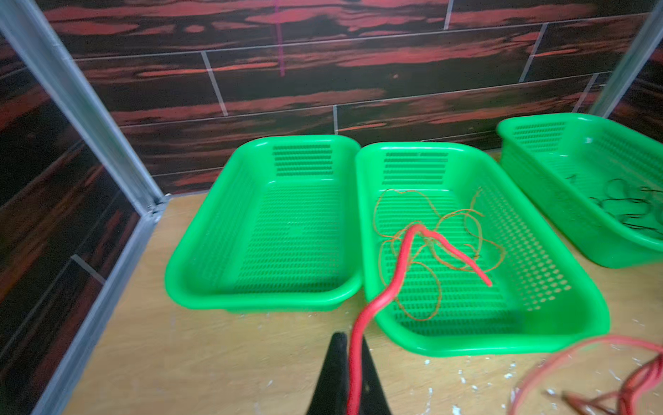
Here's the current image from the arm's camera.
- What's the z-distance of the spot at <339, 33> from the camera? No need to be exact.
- Approx. 43 centimeters.
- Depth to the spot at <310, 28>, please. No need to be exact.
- Approx. 42 centimeters.
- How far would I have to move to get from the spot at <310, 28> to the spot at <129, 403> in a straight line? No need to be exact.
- Approx. 57 centimeters.
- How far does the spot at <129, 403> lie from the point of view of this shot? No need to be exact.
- Approx. 30 centimeters.
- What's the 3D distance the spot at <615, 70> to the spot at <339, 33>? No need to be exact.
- Approx. 70 centimeters.
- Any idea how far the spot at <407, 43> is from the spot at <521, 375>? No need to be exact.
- Approx. 53 centimeters.
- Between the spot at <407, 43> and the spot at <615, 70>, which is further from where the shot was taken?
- The spot at <615, 70>.
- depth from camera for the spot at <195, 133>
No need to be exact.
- Approx. 51 centimeters.
